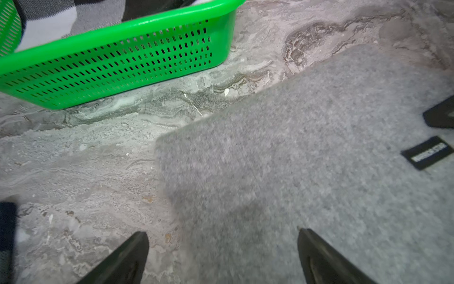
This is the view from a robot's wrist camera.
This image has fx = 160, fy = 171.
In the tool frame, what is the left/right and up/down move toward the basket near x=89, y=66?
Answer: left by 15.4 cm, then up by 8.1 cm
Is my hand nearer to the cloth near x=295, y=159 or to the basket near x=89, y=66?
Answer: the cloth
